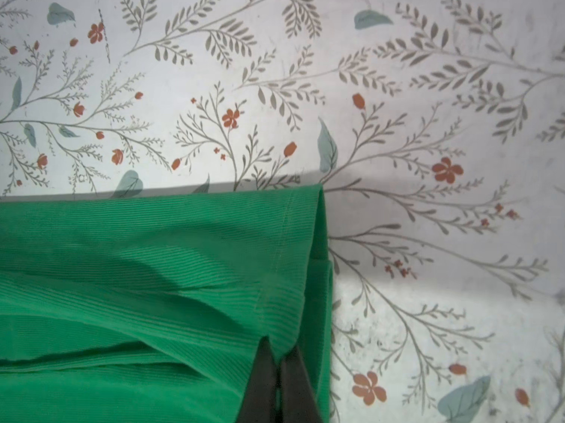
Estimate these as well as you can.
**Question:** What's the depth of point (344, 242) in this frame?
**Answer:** 15.7 cm

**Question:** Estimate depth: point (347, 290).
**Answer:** 15.5 cm

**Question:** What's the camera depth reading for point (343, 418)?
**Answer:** 15.3 cm

